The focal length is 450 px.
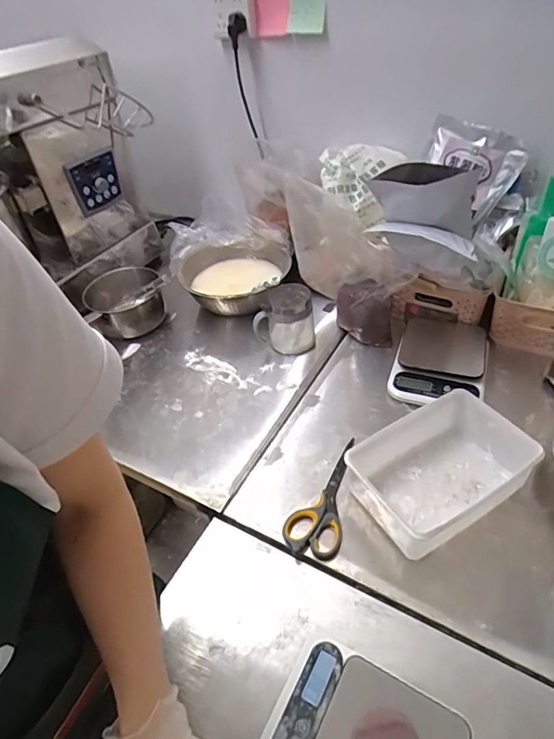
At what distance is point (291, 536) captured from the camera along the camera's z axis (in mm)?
603

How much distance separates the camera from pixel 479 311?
2.651 ft

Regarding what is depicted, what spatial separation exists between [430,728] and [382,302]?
58.9 cm

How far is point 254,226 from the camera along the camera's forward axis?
3.241 ft

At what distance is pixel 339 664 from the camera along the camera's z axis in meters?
0.472

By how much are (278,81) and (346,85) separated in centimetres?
13.9

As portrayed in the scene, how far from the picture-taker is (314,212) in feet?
2.856

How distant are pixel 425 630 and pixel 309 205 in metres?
0.715

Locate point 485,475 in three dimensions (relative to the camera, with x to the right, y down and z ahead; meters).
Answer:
(0.292, 0.149, 0.636)

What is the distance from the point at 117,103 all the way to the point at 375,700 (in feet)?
3.540

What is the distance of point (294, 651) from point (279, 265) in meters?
0.753

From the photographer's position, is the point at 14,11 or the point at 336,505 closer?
the point at 336,505

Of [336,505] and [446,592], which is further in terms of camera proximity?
[336,505]

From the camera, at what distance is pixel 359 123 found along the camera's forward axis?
3.391 feet

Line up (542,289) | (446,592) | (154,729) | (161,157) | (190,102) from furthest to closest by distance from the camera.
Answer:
(161,157) → (190,102) → (542,289) → (446,592) → (154,729)

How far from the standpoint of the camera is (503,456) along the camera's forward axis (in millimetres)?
635

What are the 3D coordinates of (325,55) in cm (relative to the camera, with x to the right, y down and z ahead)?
(9.5, -61.0, 87.9)

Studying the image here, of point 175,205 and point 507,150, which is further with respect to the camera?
point 175,205

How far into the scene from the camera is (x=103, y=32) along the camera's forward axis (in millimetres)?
1037

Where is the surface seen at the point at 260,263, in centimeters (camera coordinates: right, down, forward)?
(-3.8, -24.1, 103.2)

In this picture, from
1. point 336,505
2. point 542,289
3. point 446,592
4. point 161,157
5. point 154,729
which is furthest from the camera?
point 161,157

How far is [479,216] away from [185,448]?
0.705m

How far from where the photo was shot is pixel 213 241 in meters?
1.049
